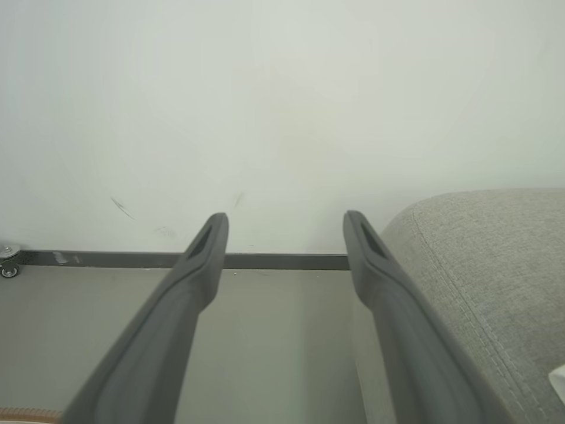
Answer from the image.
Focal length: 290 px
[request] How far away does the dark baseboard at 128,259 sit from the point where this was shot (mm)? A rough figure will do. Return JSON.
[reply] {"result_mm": 709}
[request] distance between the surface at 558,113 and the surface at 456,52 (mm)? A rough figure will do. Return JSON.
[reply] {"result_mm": 228}
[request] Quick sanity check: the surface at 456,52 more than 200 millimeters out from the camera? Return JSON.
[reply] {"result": true}
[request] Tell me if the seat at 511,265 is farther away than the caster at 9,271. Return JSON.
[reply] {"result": false}
